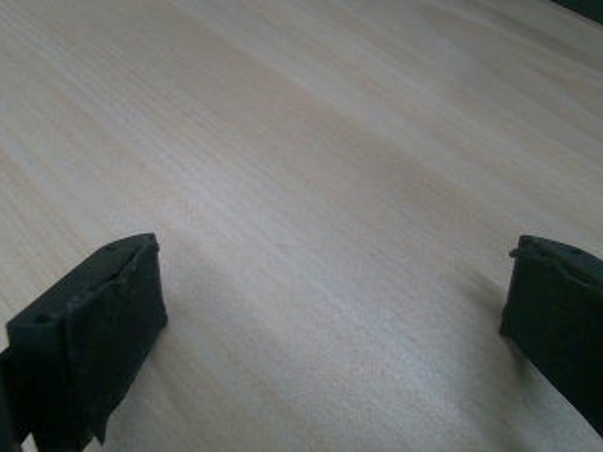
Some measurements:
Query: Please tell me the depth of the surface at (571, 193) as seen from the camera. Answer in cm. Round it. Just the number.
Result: 12
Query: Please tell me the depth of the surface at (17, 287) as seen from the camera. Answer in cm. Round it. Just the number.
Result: 11
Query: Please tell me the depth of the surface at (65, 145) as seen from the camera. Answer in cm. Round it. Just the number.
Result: 13
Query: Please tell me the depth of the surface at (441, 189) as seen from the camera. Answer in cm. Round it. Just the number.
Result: 12
